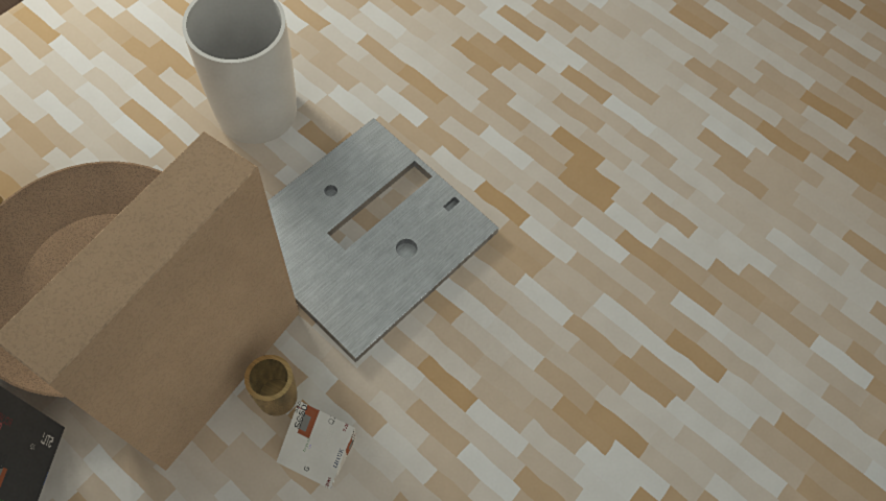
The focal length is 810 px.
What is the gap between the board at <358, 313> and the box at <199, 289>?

0.4 cm

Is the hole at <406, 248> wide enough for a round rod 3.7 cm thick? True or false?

false

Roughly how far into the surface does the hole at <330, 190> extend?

0.7 cm

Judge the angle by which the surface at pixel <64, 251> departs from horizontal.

0°

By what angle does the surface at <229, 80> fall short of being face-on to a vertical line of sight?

90°

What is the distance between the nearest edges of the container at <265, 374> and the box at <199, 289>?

1.2 cm

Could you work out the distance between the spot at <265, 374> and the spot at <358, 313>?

8.5 cm

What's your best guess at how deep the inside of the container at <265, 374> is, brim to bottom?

4.4 cm

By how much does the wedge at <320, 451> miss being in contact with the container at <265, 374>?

0.7 cm

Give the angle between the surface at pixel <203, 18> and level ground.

90°

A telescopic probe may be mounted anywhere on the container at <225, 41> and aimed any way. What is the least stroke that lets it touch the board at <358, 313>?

4.5 cm

